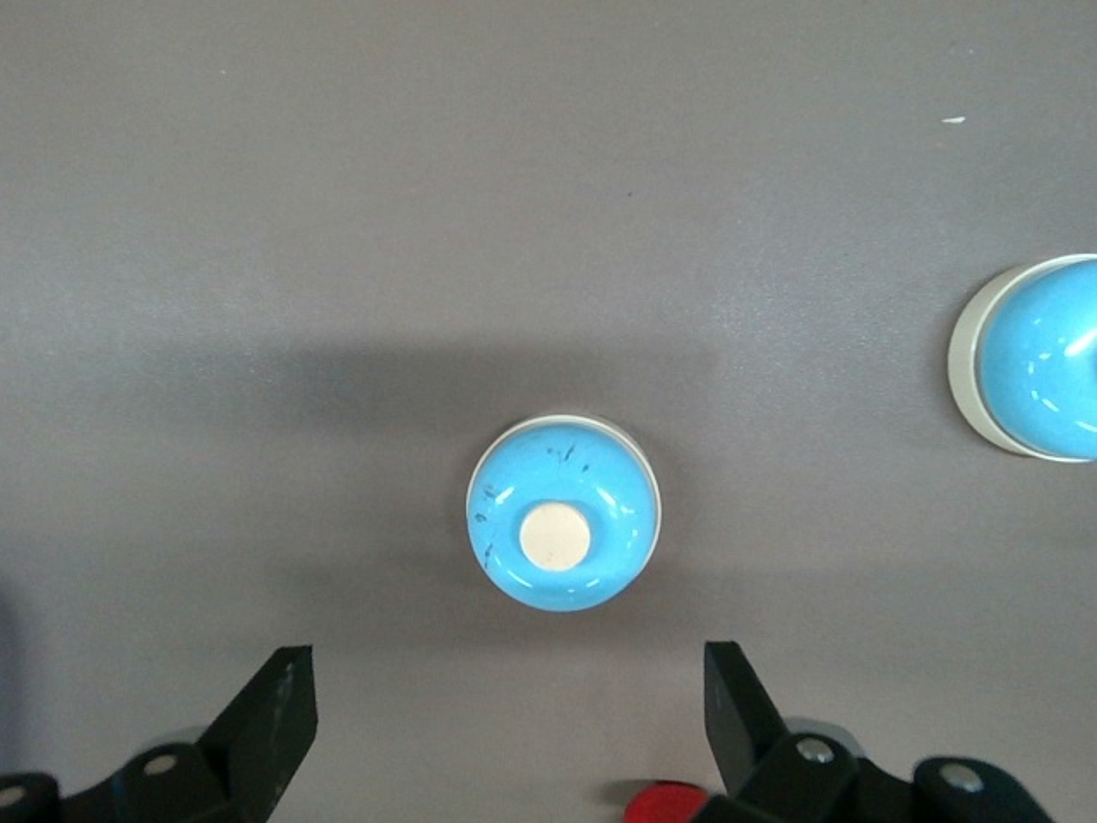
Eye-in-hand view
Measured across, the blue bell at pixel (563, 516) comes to 2 inches.
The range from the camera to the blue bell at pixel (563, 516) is 7 inches.
